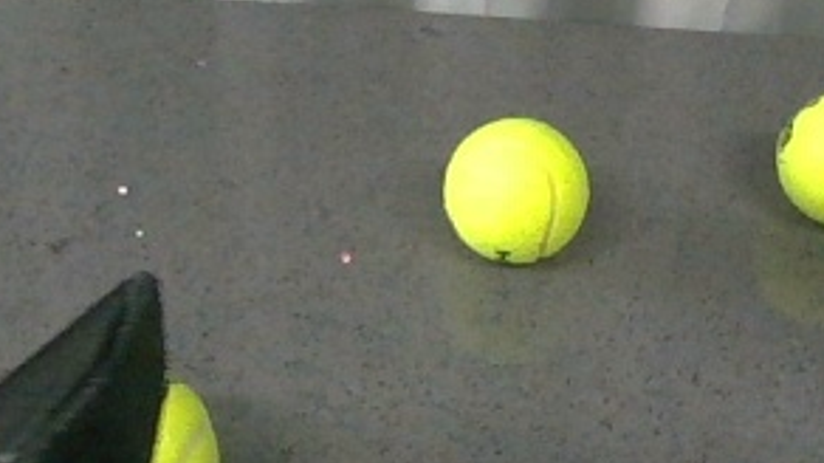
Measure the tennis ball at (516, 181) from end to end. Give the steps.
Real span ≈ 6.6 cm
Endpoints: (516, 119), (516, 263)
Apparent span = 263 − 119 = 144 px
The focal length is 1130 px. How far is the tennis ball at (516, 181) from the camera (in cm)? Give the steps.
Distance from the camera = focal length × real span / apparent span = 1130 × 6.6 / 144 = 51.8 cm
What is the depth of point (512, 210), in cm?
50.4
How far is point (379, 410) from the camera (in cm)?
45.4
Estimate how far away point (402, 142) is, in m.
0.618
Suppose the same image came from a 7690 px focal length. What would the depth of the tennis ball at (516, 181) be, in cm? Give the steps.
Distance from the camera = focal length × real span / apparent span = 7690 × 6.6 / 144 = 352.5 cm
